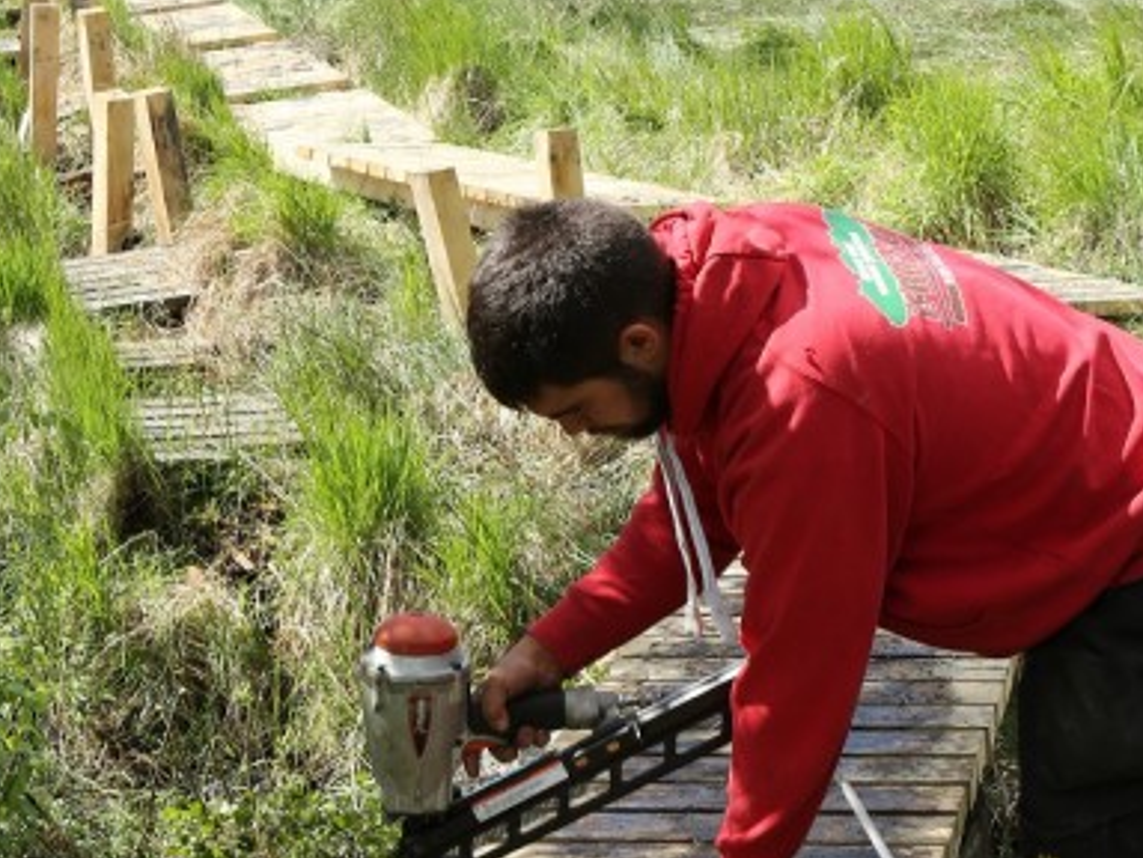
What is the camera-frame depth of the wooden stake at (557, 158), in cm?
639.8
